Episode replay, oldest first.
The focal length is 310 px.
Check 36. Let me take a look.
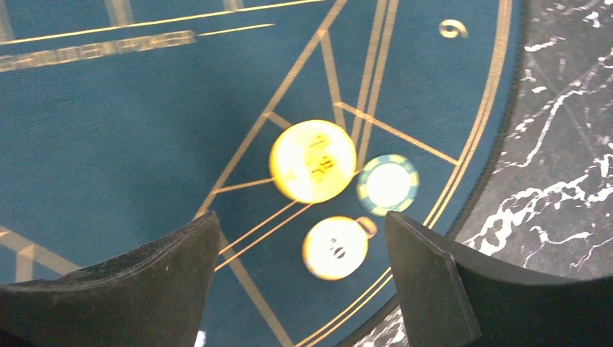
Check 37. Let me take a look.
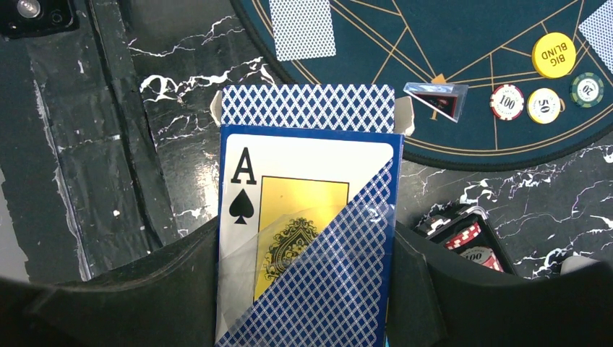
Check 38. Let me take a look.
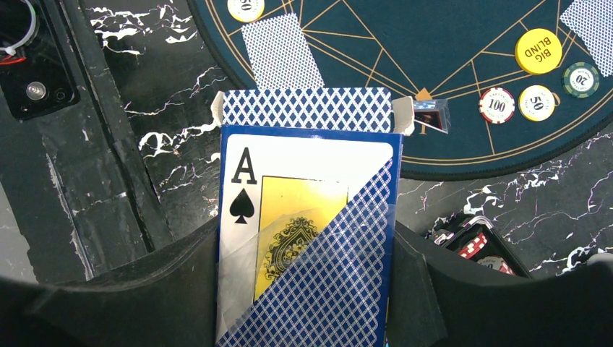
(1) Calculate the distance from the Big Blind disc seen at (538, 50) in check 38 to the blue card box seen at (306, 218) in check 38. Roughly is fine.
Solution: Around 38 centimetres, point to point.
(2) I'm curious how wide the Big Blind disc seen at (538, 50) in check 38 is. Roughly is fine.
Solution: About 5 centimetres across.
